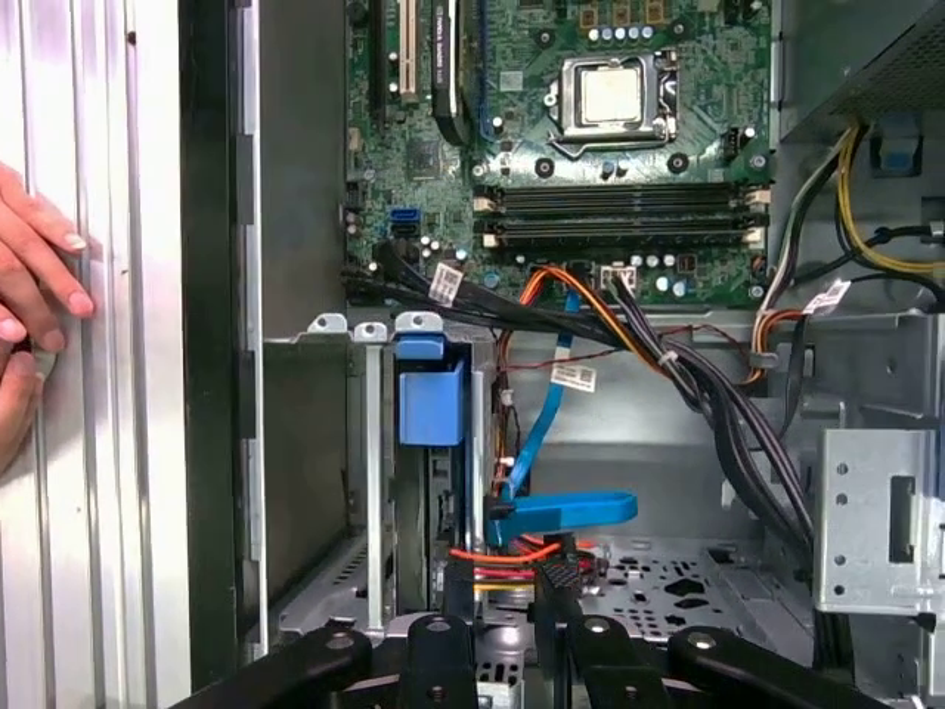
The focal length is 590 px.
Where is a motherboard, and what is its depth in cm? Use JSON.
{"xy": [585, 136], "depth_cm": 33.5}
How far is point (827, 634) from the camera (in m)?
0.213
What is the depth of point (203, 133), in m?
0.203
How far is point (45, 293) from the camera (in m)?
0.402
